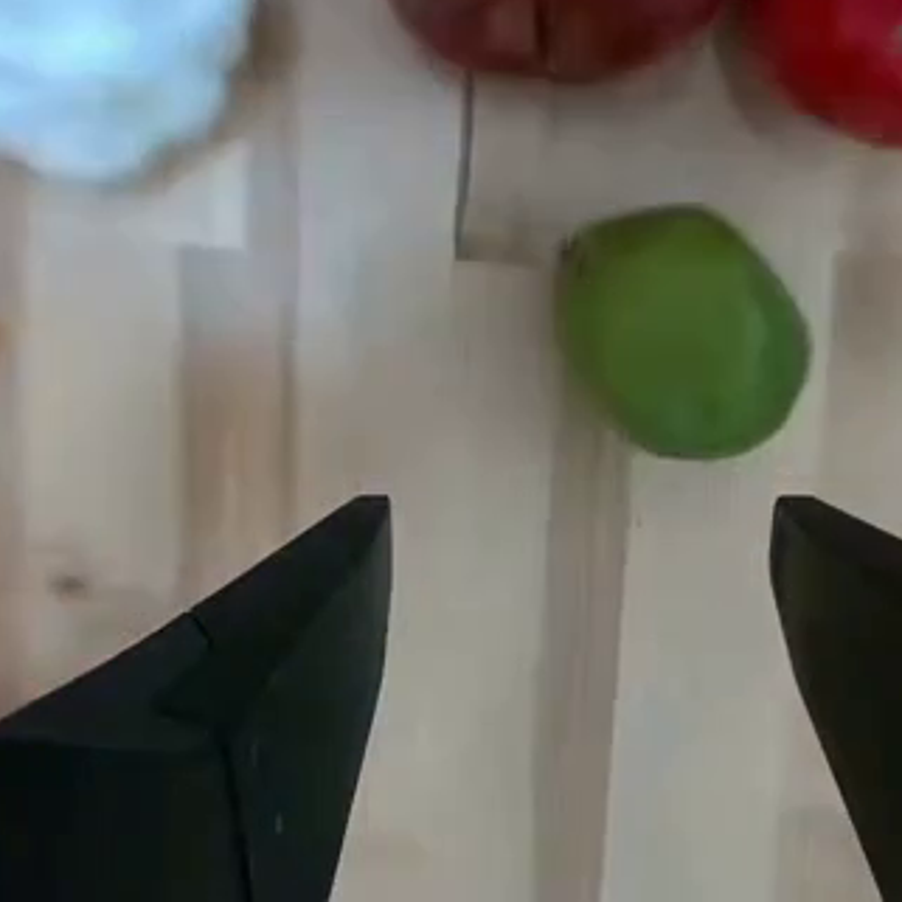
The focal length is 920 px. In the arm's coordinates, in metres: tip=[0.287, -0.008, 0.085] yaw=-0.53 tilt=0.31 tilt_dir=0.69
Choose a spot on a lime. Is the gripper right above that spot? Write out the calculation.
Lime: pixel (684, 332)
Going straight down, the gripper lands at: (520, 442)
Offset right in the image ≈ 0.025 m
Offset up in the image ≈ 0.025 m
Image right, in the arm's axes = (cos(yaw), sin(yaw)) = (cos(-0.53), sin(-0.53)) = (0.863, -0.506)
Image up, in the arm's axes = (-sin(yaw), cos(yaw)) = (0.506, 0.863)
Move = offset right × image right + offset up × image up = 0.025 × (0.863, -0.506) + 0.025 × (0.506, 0.863) = (0.034, 0.009) m
Goal = tip + move = (0.287, -0.008) + (0.034, 0.009) = (0.321, 0.001) m
Distance to move = √(0.034² + 0.009²) = 0.035 m
Lined up (within 0.02 m)? 0.035 ≥ 0.02, so no
